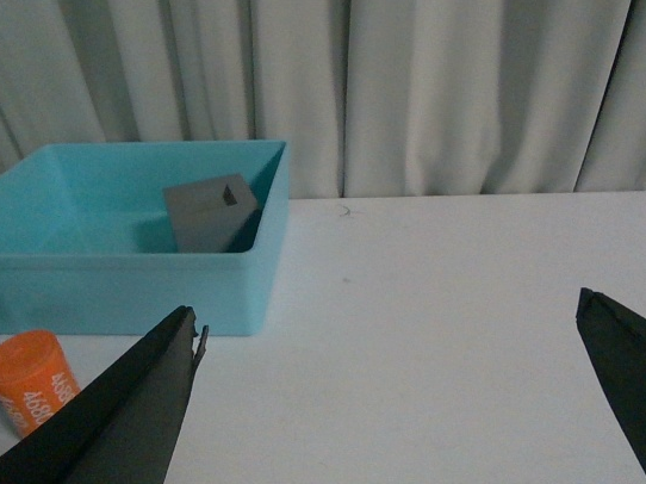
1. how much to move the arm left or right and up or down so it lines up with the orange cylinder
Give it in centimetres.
Adjust 21.7 cm to the left and 19.1 cm down.
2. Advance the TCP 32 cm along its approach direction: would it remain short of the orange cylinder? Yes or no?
no
